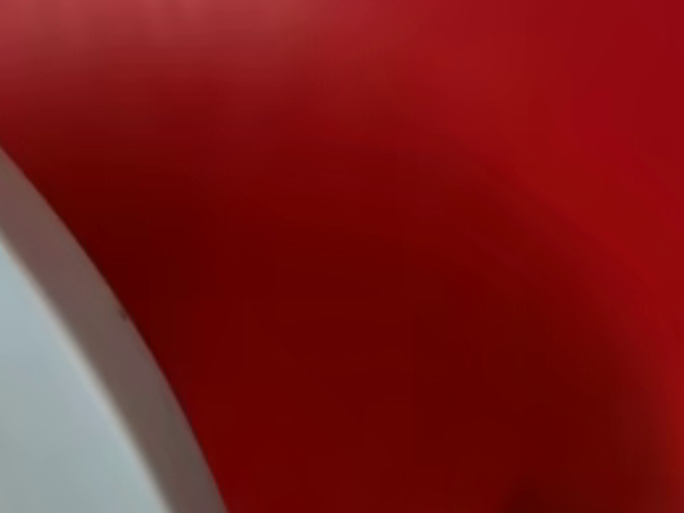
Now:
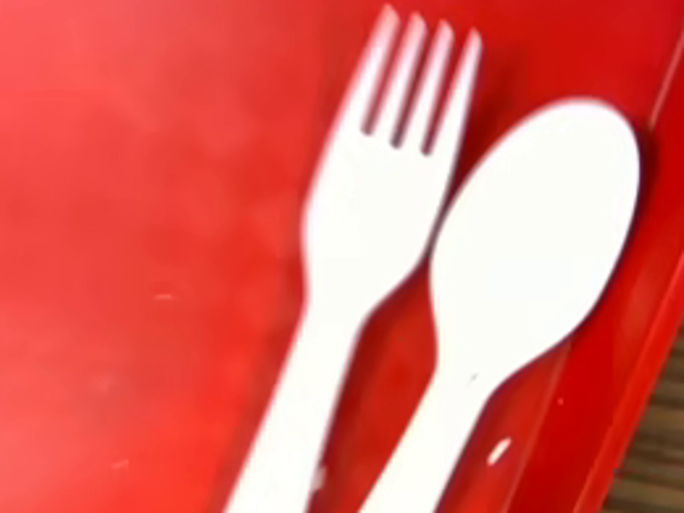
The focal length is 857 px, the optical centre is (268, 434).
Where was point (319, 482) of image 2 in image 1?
out of view
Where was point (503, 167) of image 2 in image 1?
out of view
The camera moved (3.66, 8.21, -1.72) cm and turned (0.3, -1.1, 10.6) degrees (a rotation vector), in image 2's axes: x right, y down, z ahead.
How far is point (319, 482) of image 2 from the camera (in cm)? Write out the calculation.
In image 1: out of view, so can't triangulate
Depth ≈ 20.4 cm
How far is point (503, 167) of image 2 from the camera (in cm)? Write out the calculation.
In image 1: out of view, so can't triangulate
Depth ≈ 16.2 cm
